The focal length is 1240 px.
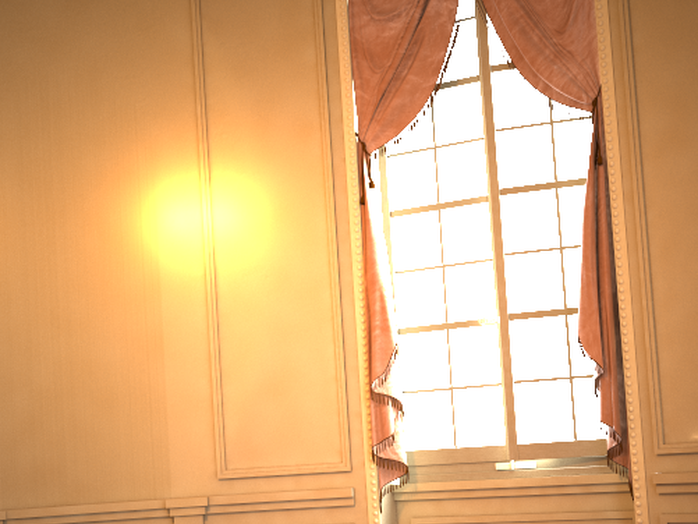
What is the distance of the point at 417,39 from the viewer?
248 inches

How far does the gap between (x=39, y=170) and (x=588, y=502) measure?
3256 mm

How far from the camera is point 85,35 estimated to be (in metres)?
6.63

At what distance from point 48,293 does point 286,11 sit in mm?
1916

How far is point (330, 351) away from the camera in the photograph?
6.29 meters

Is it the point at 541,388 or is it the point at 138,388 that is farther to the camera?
the point at 138,388

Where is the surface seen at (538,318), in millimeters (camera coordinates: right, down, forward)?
(923, 276, 6005)

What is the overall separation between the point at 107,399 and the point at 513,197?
230 cm

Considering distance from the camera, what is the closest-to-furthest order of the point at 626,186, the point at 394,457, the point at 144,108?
the point at 626,186 → the point at 394,457 → the point at 144,108

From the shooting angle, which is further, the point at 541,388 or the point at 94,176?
the point at 94,176

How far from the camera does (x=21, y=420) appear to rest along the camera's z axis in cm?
625

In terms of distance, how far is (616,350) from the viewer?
5.72 metres

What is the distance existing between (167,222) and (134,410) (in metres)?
0.99

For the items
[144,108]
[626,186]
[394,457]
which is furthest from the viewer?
[144,108]

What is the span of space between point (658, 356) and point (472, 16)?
2.07 m

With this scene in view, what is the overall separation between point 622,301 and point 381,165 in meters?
1.61

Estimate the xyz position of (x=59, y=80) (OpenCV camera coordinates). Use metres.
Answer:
(-1.51, -0.94, 6.57)

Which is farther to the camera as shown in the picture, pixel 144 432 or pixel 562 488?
pixel 144 432

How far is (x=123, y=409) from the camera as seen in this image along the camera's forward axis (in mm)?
6338

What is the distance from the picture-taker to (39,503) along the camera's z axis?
20.4 feet

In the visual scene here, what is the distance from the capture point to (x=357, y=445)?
619 centimetres

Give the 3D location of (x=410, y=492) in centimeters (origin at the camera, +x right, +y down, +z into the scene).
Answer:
(32, 119, 631)

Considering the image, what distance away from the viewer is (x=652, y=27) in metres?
5.62
